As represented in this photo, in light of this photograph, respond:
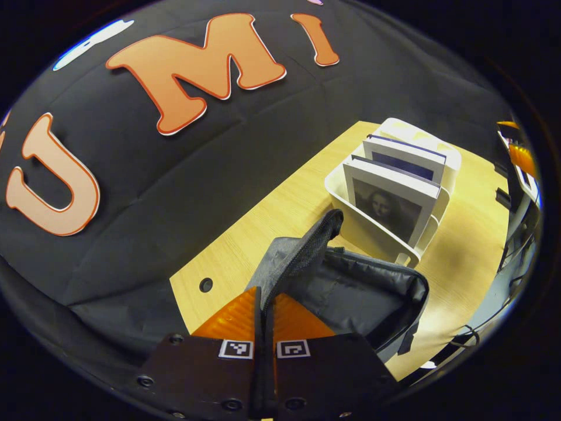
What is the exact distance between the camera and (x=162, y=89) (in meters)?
0.246

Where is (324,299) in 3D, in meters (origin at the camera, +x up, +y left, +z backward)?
(-0.220, -0.104, -0.365)

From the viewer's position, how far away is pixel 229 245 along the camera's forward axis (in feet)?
1.963

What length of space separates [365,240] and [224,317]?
14.90 inches

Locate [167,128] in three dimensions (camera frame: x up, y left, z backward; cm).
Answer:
(20.8, 24.0, -31.8)

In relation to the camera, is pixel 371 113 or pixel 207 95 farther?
pixel 371 113

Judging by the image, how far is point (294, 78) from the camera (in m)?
0.438

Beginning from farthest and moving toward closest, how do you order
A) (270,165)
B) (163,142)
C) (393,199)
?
(270,165), (163,142), (393,199)

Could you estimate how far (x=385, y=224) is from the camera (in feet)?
1.105

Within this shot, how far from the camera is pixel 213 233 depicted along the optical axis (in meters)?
0.617

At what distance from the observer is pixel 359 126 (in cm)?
78.1

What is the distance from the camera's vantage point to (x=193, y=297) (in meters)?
0.510

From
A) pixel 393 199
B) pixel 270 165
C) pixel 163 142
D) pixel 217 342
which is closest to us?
pixel 217 342

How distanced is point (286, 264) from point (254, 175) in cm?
49.1

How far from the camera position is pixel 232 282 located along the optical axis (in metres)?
0.504

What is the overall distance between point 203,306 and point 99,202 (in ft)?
1.507

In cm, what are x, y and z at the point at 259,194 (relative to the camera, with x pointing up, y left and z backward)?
(6.5, 7.5, -65.7)

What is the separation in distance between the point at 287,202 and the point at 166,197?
38.3 centimetres

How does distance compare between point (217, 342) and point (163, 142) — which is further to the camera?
point (163, 142)

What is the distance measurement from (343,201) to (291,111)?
39.1cm

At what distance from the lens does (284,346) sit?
0.062m

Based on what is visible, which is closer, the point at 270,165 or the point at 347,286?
the point at 347,286

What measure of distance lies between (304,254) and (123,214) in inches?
18.41
